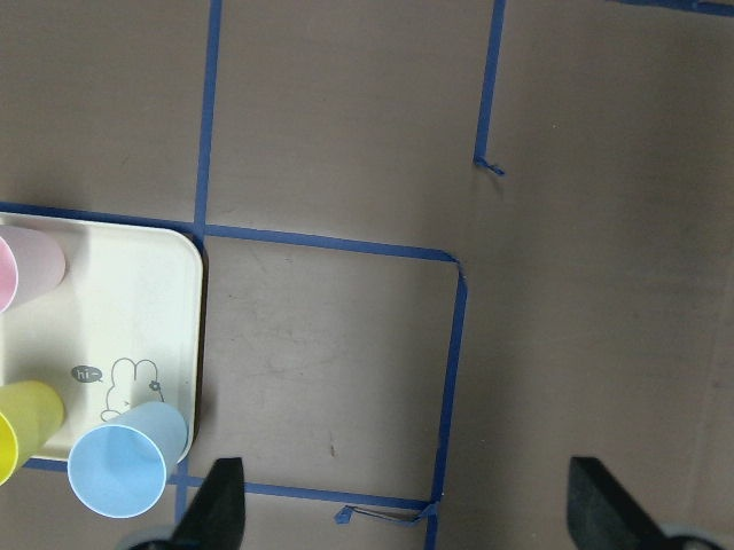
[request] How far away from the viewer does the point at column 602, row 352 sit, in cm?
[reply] 48.5 centimeters.
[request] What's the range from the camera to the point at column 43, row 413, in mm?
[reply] 451 millimeters.
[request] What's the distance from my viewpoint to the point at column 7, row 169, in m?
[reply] 0.466 meters.
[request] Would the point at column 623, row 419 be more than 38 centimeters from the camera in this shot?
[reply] Yes.
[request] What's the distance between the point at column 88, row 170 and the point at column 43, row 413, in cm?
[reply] 21.3 centimeters.
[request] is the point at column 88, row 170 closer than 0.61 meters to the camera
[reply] Yes.
